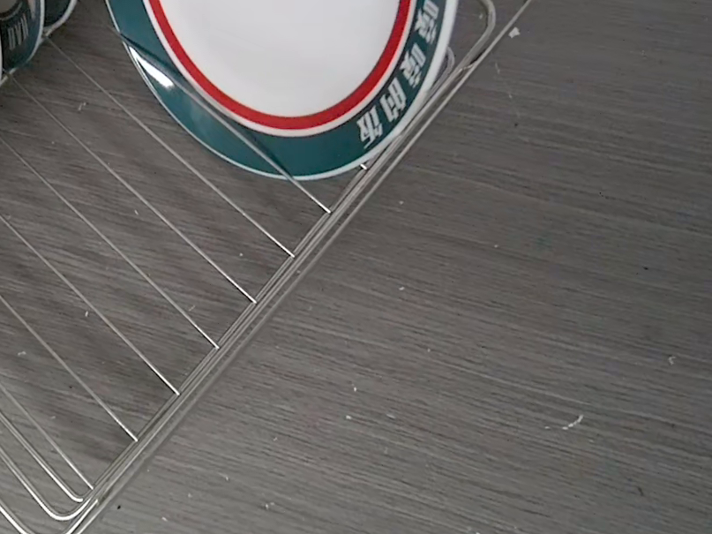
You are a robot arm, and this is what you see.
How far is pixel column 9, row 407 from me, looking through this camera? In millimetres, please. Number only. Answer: 290
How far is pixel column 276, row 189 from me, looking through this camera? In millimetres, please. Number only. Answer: 348
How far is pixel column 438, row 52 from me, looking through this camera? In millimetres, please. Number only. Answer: 248
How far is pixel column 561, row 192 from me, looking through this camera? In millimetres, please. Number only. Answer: 378
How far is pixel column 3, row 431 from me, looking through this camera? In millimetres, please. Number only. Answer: 287
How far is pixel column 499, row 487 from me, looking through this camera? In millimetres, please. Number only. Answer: 331
